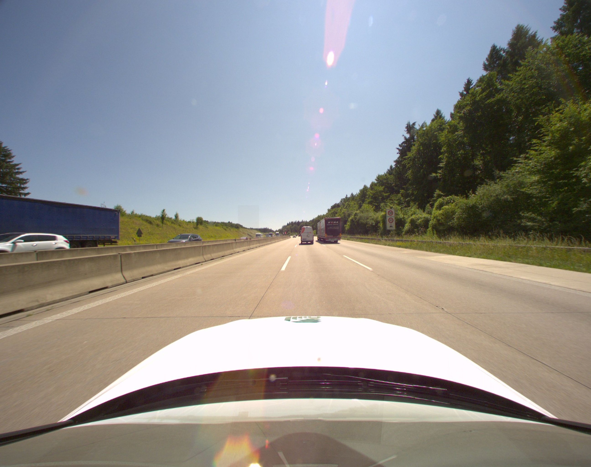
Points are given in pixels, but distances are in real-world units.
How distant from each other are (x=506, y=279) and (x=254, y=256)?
13578 mm

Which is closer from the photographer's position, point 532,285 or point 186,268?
point 532,285

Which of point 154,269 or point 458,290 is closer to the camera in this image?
point 458,290

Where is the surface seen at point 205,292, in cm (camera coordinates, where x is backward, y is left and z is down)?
(-596, 254, 162)

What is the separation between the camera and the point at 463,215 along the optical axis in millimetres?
19581

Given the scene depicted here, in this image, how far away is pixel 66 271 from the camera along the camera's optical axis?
572cm

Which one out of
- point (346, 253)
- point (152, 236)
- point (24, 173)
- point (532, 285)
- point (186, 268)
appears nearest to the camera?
point (532, 285)

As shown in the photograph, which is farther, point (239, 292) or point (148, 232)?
point (148, 232)

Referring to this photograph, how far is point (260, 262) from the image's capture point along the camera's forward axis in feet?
41.2

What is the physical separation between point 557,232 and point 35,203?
105ft

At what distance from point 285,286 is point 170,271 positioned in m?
6.48

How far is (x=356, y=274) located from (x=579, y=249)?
31.3 ft

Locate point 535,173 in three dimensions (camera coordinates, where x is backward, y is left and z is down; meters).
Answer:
(-13.41, -14.27, -3.53)

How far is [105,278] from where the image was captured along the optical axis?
6857 millimetres

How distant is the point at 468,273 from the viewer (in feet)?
26.0

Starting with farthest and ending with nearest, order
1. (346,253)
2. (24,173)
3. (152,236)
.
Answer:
(24,173) → (152,236) → (346,253)

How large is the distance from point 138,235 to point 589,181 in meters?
46.5

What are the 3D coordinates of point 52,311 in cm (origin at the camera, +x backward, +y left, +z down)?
(-478, 535, 168)

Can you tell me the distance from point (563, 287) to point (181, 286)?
419 inches

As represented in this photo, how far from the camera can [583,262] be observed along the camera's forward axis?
8.19 m

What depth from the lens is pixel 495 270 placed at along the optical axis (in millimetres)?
8463

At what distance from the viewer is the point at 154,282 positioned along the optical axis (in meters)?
7.48

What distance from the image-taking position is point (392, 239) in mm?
26679
